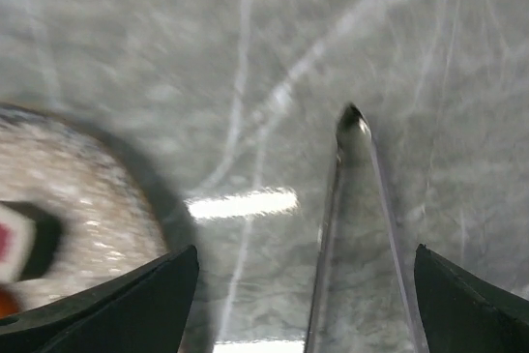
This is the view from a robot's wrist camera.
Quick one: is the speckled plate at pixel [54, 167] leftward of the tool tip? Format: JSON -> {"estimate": true}
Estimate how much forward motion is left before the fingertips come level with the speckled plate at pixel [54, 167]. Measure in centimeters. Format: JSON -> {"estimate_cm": 9.0}
